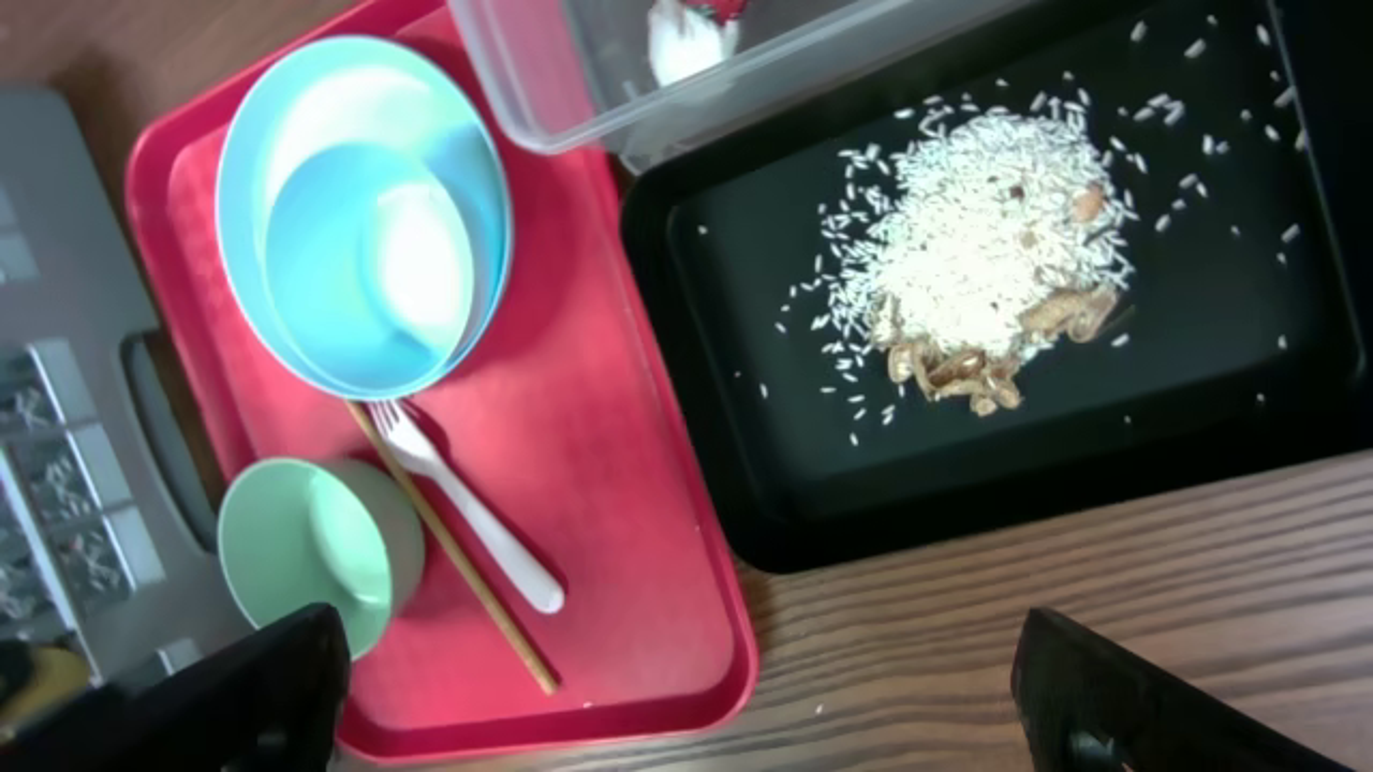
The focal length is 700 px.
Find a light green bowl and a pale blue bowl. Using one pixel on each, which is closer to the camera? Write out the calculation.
Light green bowl: pixel (322, 537), depth ≈ 42.4 cm
Pale blue bowl: pixel (355, 93), depth ≈ 35.3 cm
Comparison: 35.3 < 42.4
Answer: pale blue bowl
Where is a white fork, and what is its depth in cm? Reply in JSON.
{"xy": [417, 453], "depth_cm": 38.9}
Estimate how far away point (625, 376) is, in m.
0.35
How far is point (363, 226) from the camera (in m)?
0.38
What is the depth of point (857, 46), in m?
0.24
